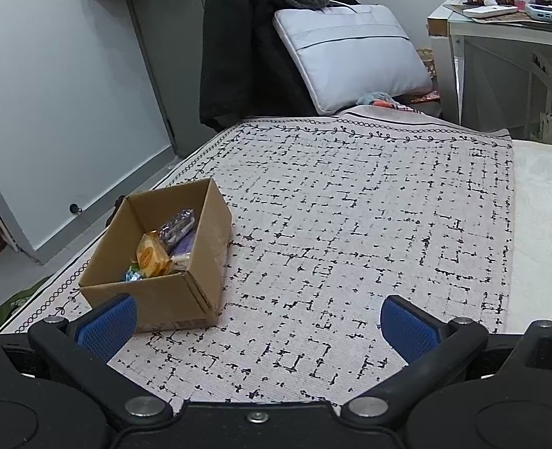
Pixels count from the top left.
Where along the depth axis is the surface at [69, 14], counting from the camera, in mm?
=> 1242 mm
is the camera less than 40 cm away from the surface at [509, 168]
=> no
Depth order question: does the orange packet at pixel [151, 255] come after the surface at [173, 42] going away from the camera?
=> no
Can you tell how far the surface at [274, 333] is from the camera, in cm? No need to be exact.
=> 41 cm
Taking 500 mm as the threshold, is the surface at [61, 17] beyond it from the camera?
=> yes
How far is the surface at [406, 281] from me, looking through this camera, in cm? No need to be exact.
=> 42 cm
